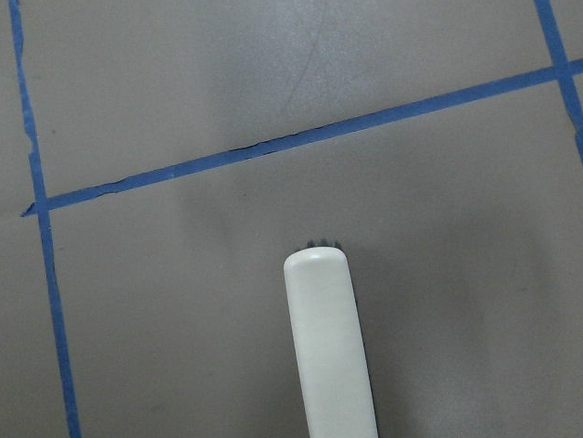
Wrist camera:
How far away does pixel (180,172) sit from the point where this was shot?
=> approximately 32.9 cm
Estimate how far pixel (360,311) lies from pixel (62,278) in the physical scene.
=> approximately 23.2 cm
Please identify which of pixel (526,279) and pixel (62,278) is nearest the camera.
=> pixel (526,279)
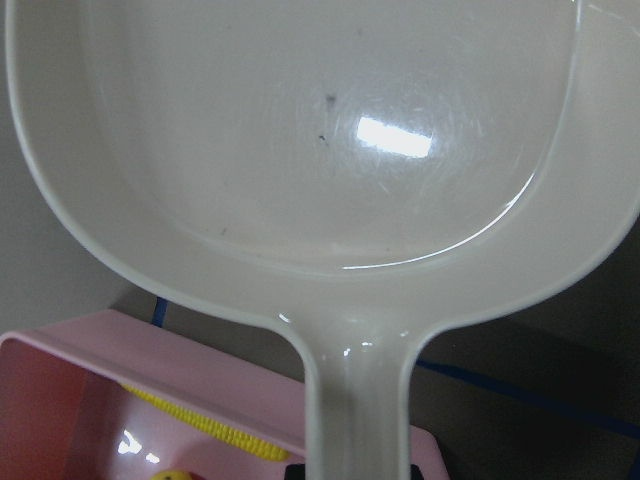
How far away does pixel (459,343) sit from the point where this was shot?
=> approximately 36.1 cm
Estimate how far pixel (498,161) lies from pixel (14,372) in the physical scene.
=> approximately 35.1 cm
Please identify which of pixel (519,23) and pixel (594,414) is nearest the camera.
=> pixel (519,23)
